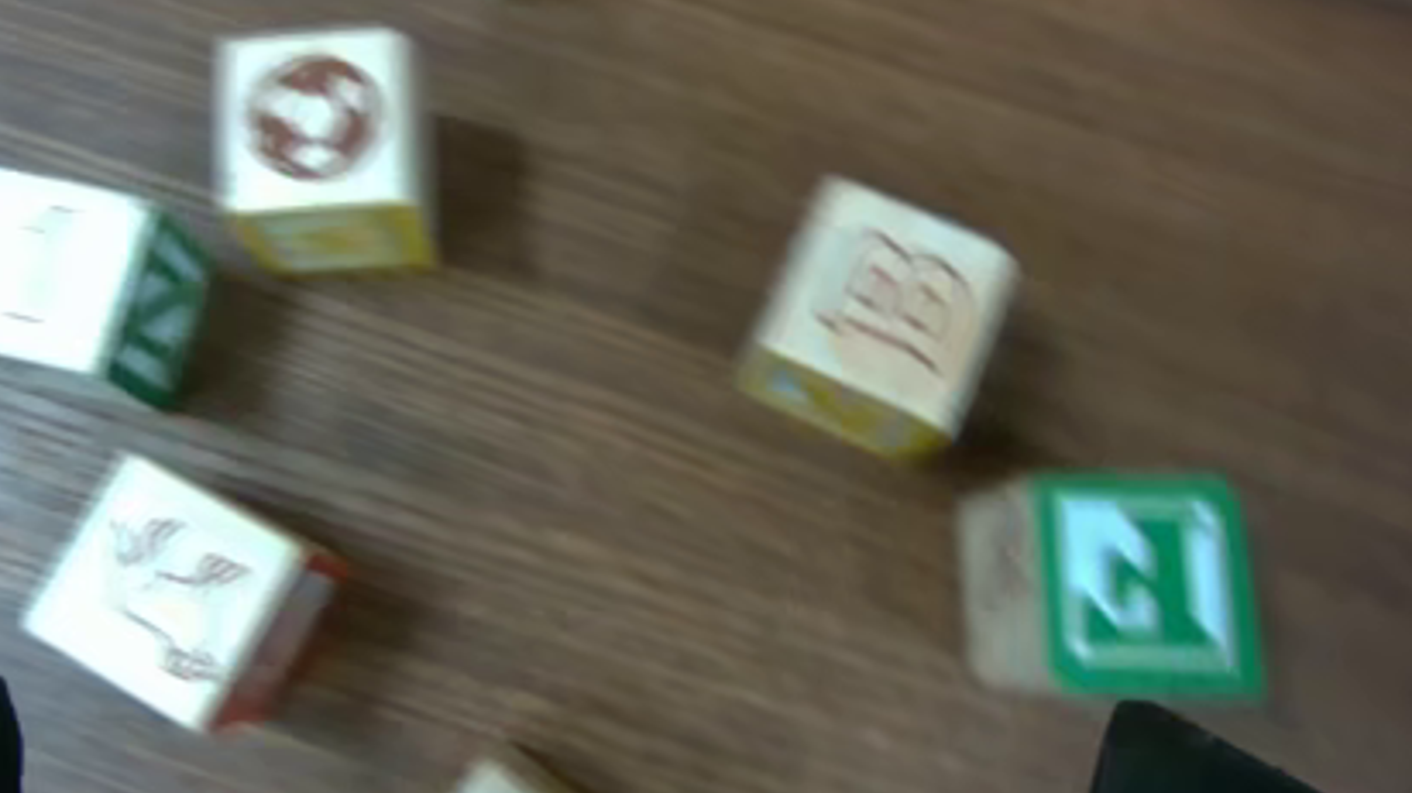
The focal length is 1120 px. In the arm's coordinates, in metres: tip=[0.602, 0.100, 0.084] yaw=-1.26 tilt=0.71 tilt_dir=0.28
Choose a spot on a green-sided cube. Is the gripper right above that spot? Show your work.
Green-sided cube: at (1104, 554)
Where the gripper would land: (542, 717)
Offset right in the image ≈ 0.079 m
Offset up in the image ≈ 0.023 m
Image right, in the arm's axes = (cos(yaw), sin(yaw)) = (cos(-1.26), sin(-1.26)) = (0.306, -0.952)
Image up, in the arm's axes = (-sin(yaw), cos(yaw)) = (0.952, 0.306)
Move = offset right × image right + offset up × image up = 0.079 × (0.306, -0.952) + 0.023 × (0.952, 0.306) = (0.046, -0.068) m
Target = tip + move = (0.602, 0.100) + (0.046, -0.068) = (0.648, 0.032) m
Length of the move = √(0.046² + (-0.068)²) = 0.082 m
Lined up (within 0.02 m)? 0.082 ≥ 0.02, so no
